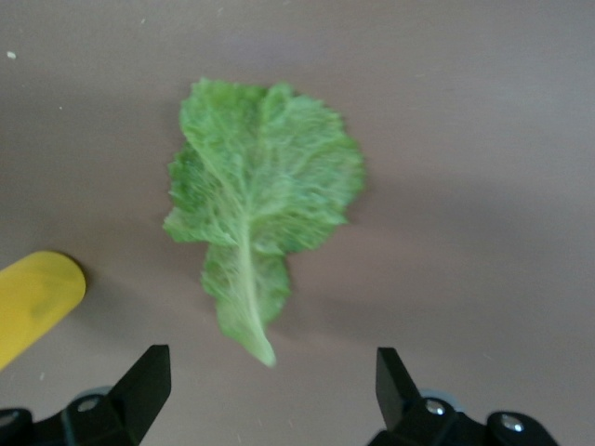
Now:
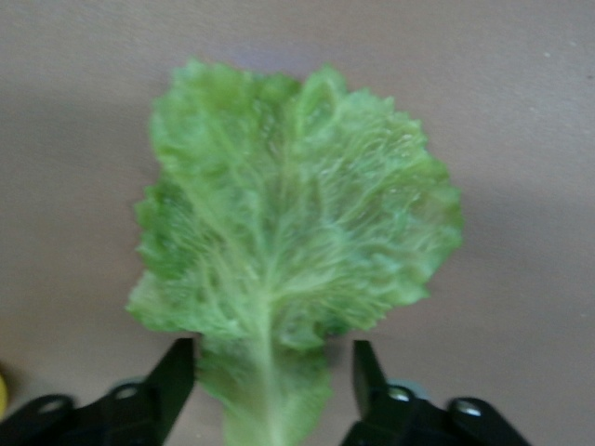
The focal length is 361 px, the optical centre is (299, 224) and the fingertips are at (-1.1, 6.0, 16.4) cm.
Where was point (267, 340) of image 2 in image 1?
[247, 246]
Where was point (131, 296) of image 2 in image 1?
[165, 221]
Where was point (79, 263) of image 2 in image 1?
[133, 201]
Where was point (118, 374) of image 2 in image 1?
[154, 275]
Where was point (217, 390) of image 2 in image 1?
[214, 284]
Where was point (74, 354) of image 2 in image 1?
[127, 260]
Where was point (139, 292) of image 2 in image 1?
[170, 219]
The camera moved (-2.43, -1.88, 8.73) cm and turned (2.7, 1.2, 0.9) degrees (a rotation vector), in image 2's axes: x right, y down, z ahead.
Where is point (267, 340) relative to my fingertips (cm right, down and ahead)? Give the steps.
Same point in image 1: (247, 246)
Lens distortion: small
Without the rotation = (247, 246) rotated by (-2.7, -1.2, -0.9) degrees = (240, 264)
Disparity in y = 264 - 340 = -76 px
Pixels from centre = 264 - 224 = 40 px
Depth = (focal length * move down - pixels from centre * move ahead) / disparity = (361 * (-1.88) - 40 * 8.73) / (-76) = (-678.68 - 349.2) / (-76) = -1027.88 / (-76) = 13.5 cm
Right of the camera = (x - centre x) * depth / focal length = (267 - 299) * 13.5 / 361 = -1.2 cm
Down from the camera = (y - centre y) * depth / focal length = (340 - 224) * 13.5 / 361 = 4.3 cm
From the fingertips = (right, down, depth) - fingertips = (-1.2, 4.3, 13.5) - (-1.1, 6.0, 16.4) = (-0.1, -1.7, -2.9) cm
If I closed now, would that point be between the fingertips? no
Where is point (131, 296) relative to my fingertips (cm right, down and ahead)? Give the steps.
Same point in image 1: (165, 221)
Lens distortion: small
Without the rotation = (165, 221) rotated by (-2.7, -1.2, -0.9) degrees = (156, 240)
Disparity in y = 240 - 296 = -56 px
Pixels from centre = 240 - 224 = 16 px
Depth = (focal length * move down - pixels from centre * move ahead) / disparity = (361 * (-1.88) - 16 * 8.73) / (-56) = (-678.68 - 139.68) / (-56) = -818.36 / (-56) = 14.6 cm
Right of the camera = (x - centre x) * depth / focal length = (131 - 299) * 14.6 / 361 = -6.8 cm
Down from the camera = (y - centre y) * depth / focal length = (296 - 224) * 14.6 / 361 = 2.9 cm
From the fingertips = (right, down, depth) - fingertips = (-6.8, 2.9, 14.6) - (-1.1, 6.0, 16.4) = (-5.7, -3.1, -1.8) cm
If I closed now, would that point be between the fingertips? no
